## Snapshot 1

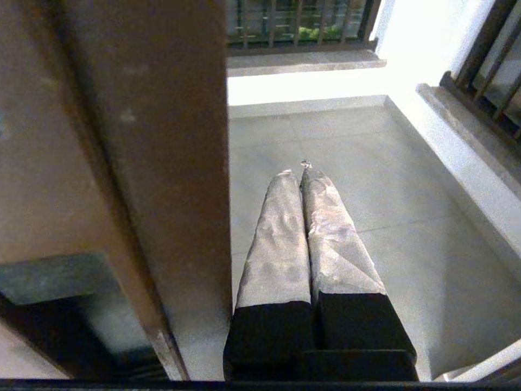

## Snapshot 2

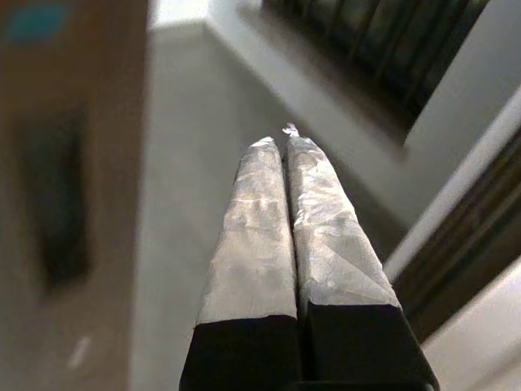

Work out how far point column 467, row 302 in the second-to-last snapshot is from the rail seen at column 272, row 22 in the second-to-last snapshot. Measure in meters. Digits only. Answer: 1.43
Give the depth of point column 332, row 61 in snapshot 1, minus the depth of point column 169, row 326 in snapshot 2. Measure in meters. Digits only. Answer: 0.52
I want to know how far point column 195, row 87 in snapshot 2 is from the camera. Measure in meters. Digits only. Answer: 1.79
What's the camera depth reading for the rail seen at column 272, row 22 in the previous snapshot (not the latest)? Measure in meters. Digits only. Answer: 1.66
